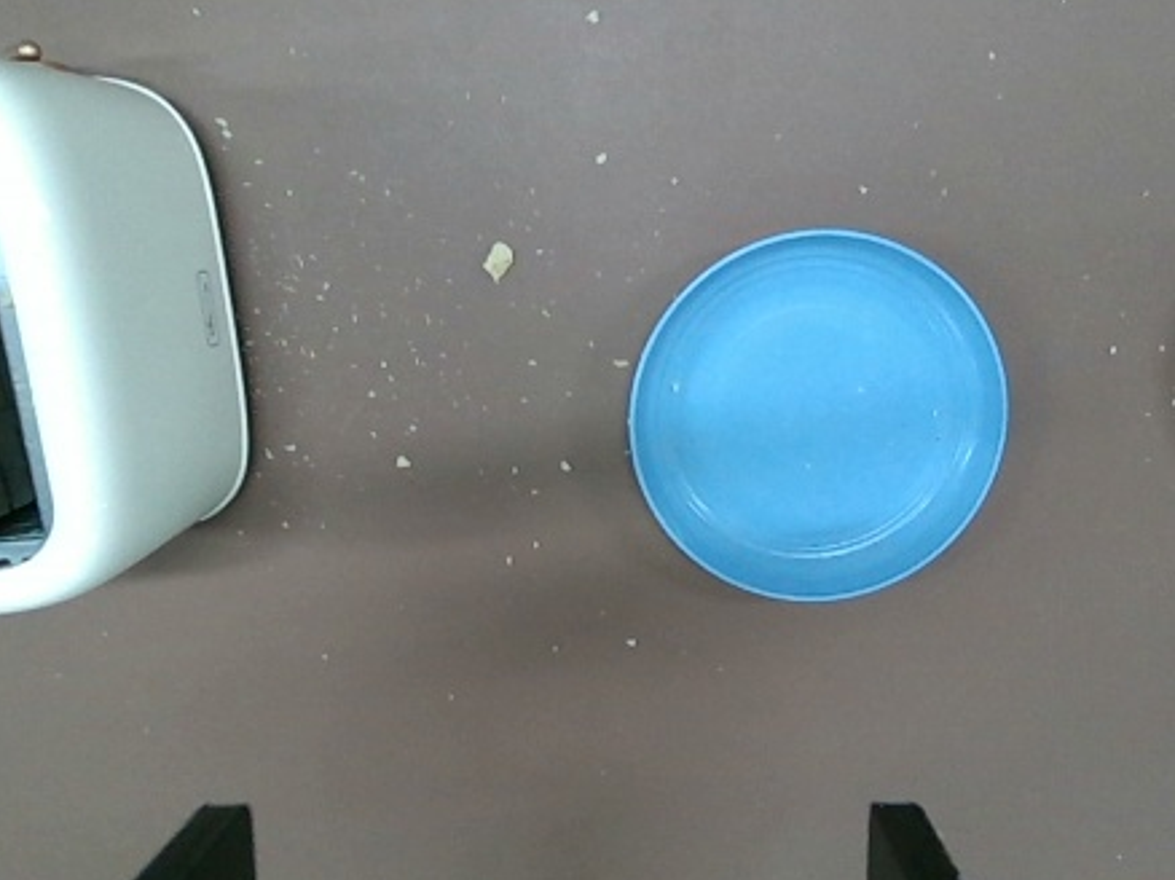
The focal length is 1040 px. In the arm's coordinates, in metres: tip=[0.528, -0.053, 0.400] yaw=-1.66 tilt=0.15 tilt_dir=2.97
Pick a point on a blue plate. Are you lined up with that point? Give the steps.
Blue plate: pixel (819, 411)
Going straight down, the gripper lands at: (620, 367)
Offset right in the picture ~ 0.107 m
Offset up in the picture ~ -0.025 m
Picture right, in the arm's axes = (cos(yaw), sin(yaw)) = (cos(-1.66), sin(-1.66)) = (-0.089, -0.996)
Picture up, in the arm's axes = (-sin(yaw), cos(yaw)) = (0.996, -0.089)
Move = offset right * picture right + offset up * picture up = 0.107 * (-0.089, -0.996) + (-0.025) * (0.996, -0.089) = (-0.034, -0.104) m
Target = tip + move = (0.528, -0.053) + (-0.034, -0.104) = (0.494, -0.157) m
Length of the move = sqrt((-0.034)**2 + (-0.104)**2) = 0.109 m
Lined up (within 0.02 m)? 0.109 >= 0.02, so no
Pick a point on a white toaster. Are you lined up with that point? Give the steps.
White toaster: pixel (114, 331)
Going straight down, the gripper lands at: (620, 367)
Offset right in the picture ~ -0.201 m
Offset up in the picture ~ 0.044 m
Picture right, in the arm's axes = (cos(yaw), sin(yaw)) = (cos(-1.66), sin(-1.66)) = (-0.089, -0.996)
Picture up, in the arm's axes = (-sin(yaw), cos(yaw)) = (0.996, -0.089)
Move = offset right * picture right + offset up * picture up = -0.201 * (-0.089, -0.996) + 0.044 * (0.996, -0.089) = (0.062, 0.196) m
Target = tip + move = (0.528, -0.053) + (0.062, 0.196) = (0.590, 0.143) m
Length of the move = sqrt(0.062**2 + 0.196**2) = 0.206 m
Lined up (within 0.02 m)? 0.206 >= 0.02, so no
